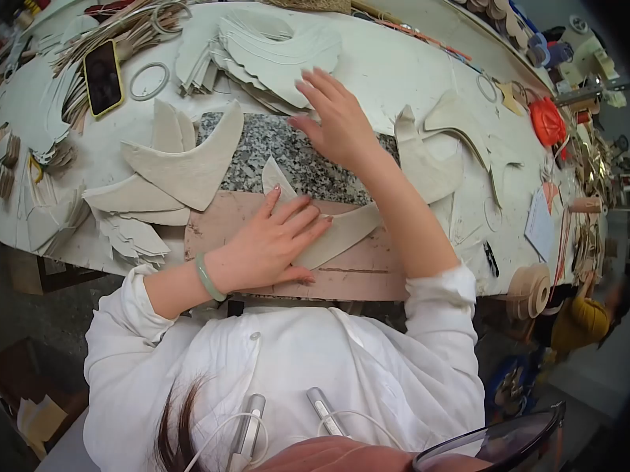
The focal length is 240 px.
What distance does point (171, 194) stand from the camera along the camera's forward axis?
299 millimetres

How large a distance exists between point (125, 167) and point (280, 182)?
240mm

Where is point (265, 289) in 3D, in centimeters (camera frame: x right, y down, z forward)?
(-7.2, 7.9, 34.7)

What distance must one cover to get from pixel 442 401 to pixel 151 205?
423mm

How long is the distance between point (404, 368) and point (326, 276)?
0.613ft

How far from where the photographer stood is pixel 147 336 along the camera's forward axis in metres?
0.227

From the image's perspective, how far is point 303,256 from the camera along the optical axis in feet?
1.166

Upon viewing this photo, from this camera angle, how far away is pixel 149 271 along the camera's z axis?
26.7 centimetres

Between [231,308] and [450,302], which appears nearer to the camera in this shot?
[450,302]

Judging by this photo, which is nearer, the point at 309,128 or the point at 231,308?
the point at 309,128

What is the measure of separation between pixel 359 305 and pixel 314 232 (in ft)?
0.855

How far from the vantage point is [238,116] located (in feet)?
1.029

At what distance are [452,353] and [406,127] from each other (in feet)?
1.079

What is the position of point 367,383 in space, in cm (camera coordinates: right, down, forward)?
(5.3, 14.0, 19.8)

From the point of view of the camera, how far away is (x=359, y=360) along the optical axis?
8.68 inches

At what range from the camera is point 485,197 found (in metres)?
0.462

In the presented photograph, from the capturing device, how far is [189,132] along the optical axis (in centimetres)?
29.7

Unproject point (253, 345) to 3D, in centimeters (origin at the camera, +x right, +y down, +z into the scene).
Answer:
(-6.1, 11.2, 22.3)

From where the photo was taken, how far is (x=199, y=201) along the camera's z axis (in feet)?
1.033

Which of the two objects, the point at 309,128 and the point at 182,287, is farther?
the point at 309,128

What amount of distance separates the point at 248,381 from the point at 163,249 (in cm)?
23.5
